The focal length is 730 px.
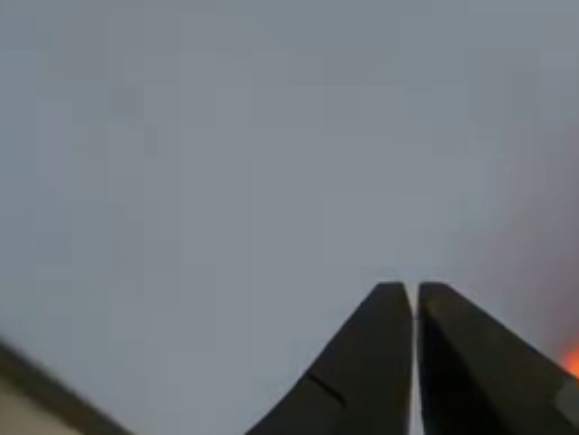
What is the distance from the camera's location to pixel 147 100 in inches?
10.71

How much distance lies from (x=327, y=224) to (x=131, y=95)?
0.281ft

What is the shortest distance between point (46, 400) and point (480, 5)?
240 millimetres

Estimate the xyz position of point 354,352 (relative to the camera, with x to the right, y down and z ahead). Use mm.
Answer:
(7, 15, 81)

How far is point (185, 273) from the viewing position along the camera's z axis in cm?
29.3

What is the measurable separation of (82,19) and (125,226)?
80 millimetres

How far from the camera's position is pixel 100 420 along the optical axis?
0.33 meters

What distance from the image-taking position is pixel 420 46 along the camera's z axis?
0.23m

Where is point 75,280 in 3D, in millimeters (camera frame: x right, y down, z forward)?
(-88, 26, 314)

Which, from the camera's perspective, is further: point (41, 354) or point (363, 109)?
point (41, 354)

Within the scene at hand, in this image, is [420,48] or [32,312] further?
[32,312]

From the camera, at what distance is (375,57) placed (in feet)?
0.78

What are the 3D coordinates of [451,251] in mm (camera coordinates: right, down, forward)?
(57, 12, 252)

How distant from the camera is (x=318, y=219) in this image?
10.42 inches

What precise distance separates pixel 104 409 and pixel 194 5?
0.600 feet

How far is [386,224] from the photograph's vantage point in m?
0.26

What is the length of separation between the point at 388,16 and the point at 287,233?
8.6 centimetres

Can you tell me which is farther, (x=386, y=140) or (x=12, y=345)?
(x=12, y=345)

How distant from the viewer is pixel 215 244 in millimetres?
284

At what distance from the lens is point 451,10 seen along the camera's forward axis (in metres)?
0.23

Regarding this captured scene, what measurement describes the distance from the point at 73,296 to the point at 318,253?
113mm
